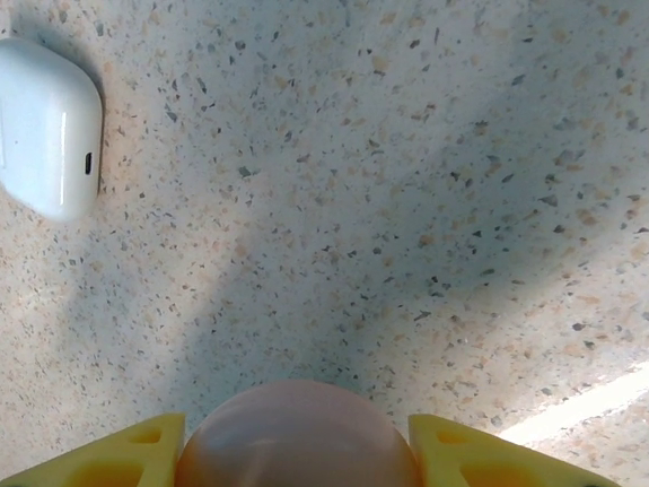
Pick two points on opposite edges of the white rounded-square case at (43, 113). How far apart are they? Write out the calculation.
Physical size ≈ 5.8 cm
Edges: (38, 44), (52, 218)
Apparent size = √((52 − 38)² + (218 − 44)²) = 175 px
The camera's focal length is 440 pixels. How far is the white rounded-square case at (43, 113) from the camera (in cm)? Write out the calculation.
Depth = focal length × physical size / apparent size = 440 × 5.8 / 175 = 14.6 cm
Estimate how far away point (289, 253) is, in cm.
14.1
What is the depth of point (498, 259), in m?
0.110
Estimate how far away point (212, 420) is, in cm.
8.0
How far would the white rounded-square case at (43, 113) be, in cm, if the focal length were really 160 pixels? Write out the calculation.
Depth = focal length × physical size / apparent size = 160 × 5.8 / 175 = 5.3 cm
